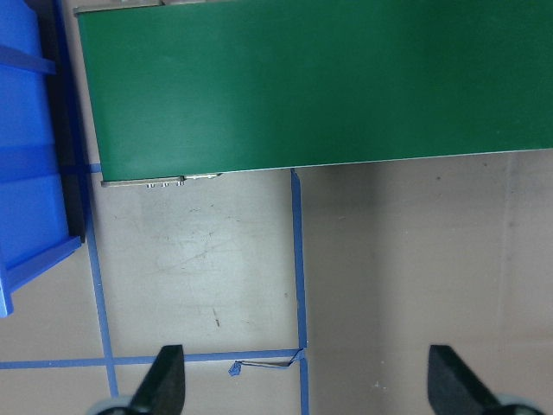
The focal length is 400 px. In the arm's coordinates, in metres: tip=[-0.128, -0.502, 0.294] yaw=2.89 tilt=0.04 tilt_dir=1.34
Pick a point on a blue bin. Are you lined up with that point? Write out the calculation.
Blue bin: pixel (35, 239)
Spot straight below the gripper: (291, 219)
Offset right in the image: about -0.254 m
Offset up in the image: about -0.003 m
Image right, in the arm's axes = (cos(yaw), sin(yaw)) = (cos(2.89), sin(2.89)) = (-0.969, 0.249)
Image up, in the arm's axes = (-sin(yaw), cos(yaw)) = (-0.249, -0.969)
Move = offset right * image right + offset up * image up = -0.254 * (-0.969, 0.249) + (-0.003) * (-0.249, -0.969) = (0.247, -0.060) m
New position = tip + move = (-0.128, -0.502) + (0.247, -0.060) = (0.119, -0.562) m
Distance to move = sqrt(0.247^2 + (-0.060)^2) = 0.254 m
Lined up (within 0.02 m)? 0.254 >= 0.02, so no
